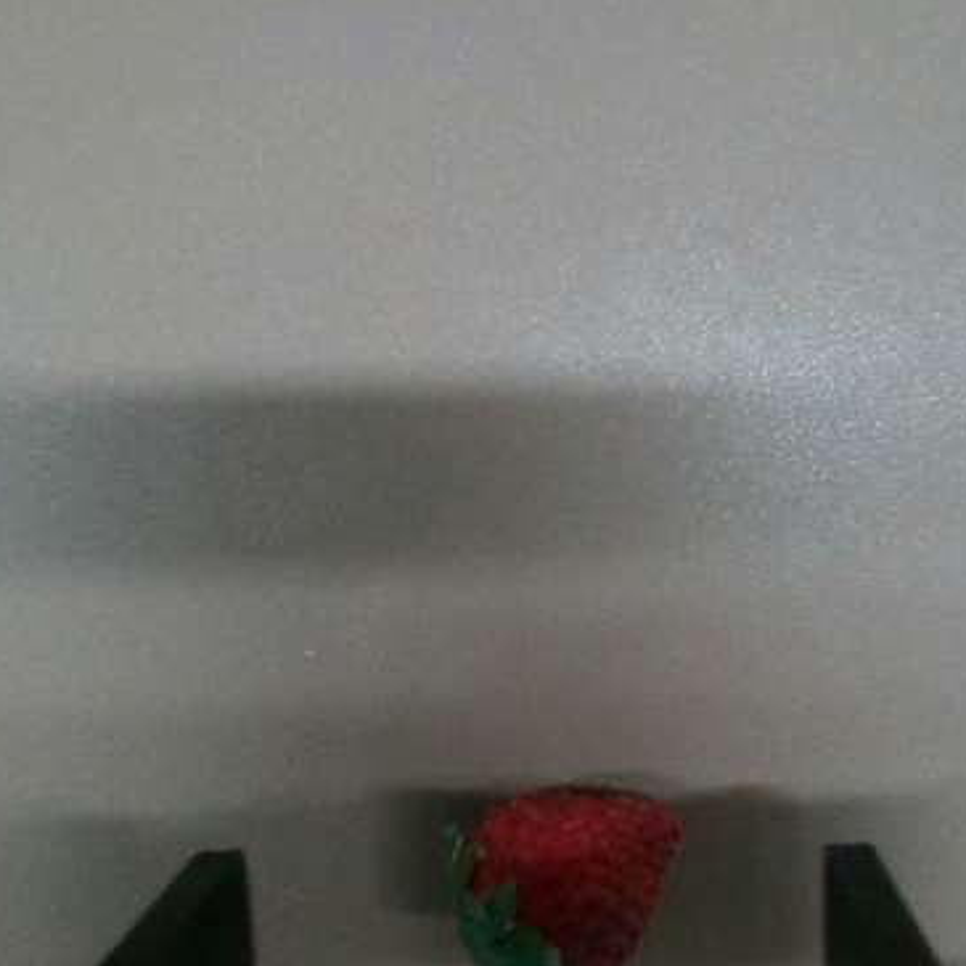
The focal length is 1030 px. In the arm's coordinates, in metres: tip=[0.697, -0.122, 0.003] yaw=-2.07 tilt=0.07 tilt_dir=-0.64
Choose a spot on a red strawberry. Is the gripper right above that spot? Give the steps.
Red strawberry: pixel (557, 879)
Where the gripper would land: (540, 879)
Error right in the picture ≈ 0.004 m
Error up in the picture ≈ 0.005 m
Picture right, in the arm's axes = (cos(yaw), sin(yaw)) = (cos(-2.07), sin(-2.07)) = (-0.479, -0.878)
Picture up, in the arm's axes = (-sin(yaw), cos(yaw)) = (0.878, -0.479)
Move = error right × picture right + error up × picture up = 0.004 × (-0.479, -0.878) + 0.005 × (0.878, -0.479) = (0.002, -0.006) m
New position = tip + move = (0.697, -0.122) + (0.002, -0.006) = (0.699, -0.128) m
Length of the move = √(0.002² + (-0.006)²) = 0.006 m
Lined up (within 0.02 m)? 0.006 < 0.02, so yes
